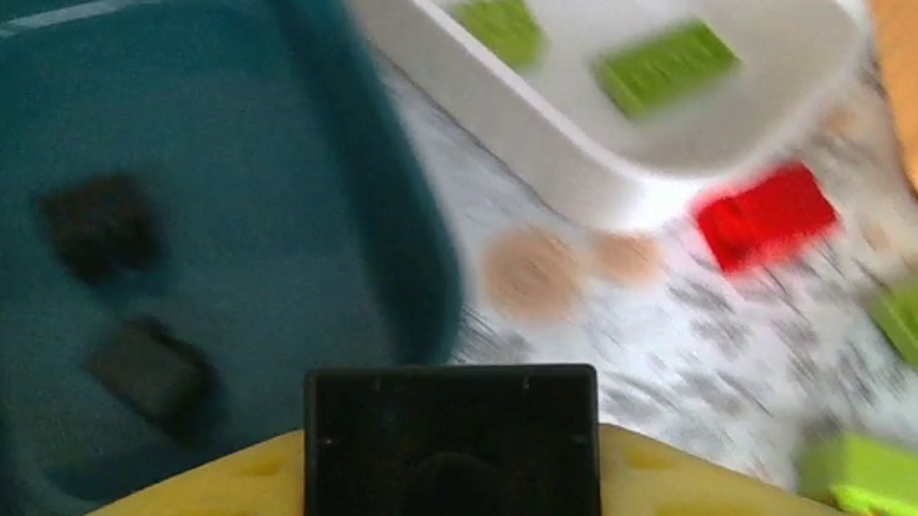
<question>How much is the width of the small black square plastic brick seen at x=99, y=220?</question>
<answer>~3.2 cm</answer>
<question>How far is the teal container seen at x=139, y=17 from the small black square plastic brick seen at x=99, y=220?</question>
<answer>~12.1 cm</answer>
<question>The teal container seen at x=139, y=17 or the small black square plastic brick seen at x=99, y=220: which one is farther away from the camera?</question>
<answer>the teal container</answer>
